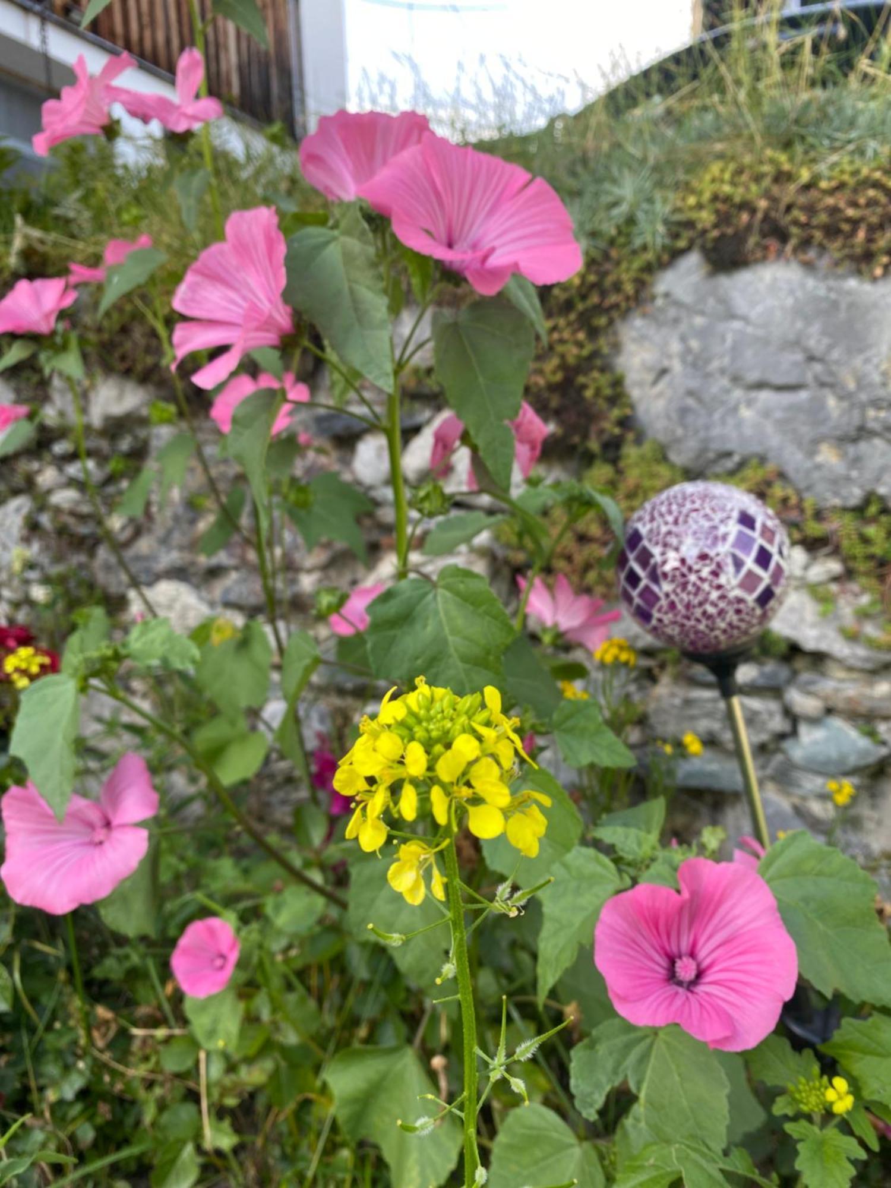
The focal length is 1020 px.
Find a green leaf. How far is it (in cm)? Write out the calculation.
Location: (486, 374)
Edge pixels: (476, 300), (500, 486)
Apparent size = sqrt((500 - 476)**2 + (486 - 300)**2) = 188 px
Physical size ~ 8.0 cm
Distance = focal length * physical size / apparent size = 1020 * 8.0 / 188 = 43.4 cm
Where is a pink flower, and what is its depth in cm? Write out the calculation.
Location: (476, 215)
Edge pixels: (379, 172), (581, 262)
Apparent size = sqrt((581 - 379)**2 + (262 - 172)**2) = 221 px
Physical size ~ 9.1 cm
Distance = focal length * physical size / apparent size = 1020 * 9.1 / 221 = 42.0 cm
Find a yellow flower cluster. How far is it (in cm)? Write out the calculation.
Location: (438, 779)
Edge pixels: (338, 791), (533, 765)
Apparent size = sqrt((533 - 338)**2 + (791 - 765)**2) = 197 px
Physical size ~ 5.4 cm
Distance = focal length * physical size / apparent size = 1020 * 5.4 / 197 = 28.0 cm
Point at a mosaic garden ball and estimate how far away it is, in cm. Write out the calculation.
Location: (703, 566)
Edge pixels: (669, 643), (738, 489)
Apparent size = sqrt((738 - 669)**2 + (643 - 489)**2) = 169 px
Physical size ~ 8.9 cm
Distance = focal length * physical size / apparent size = 1020 * 8.9 / 169 = 53.7 cm
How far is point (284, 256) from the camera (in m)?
0.418
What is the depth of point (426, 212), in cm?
41.5
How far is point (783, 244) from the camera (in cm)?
76.9
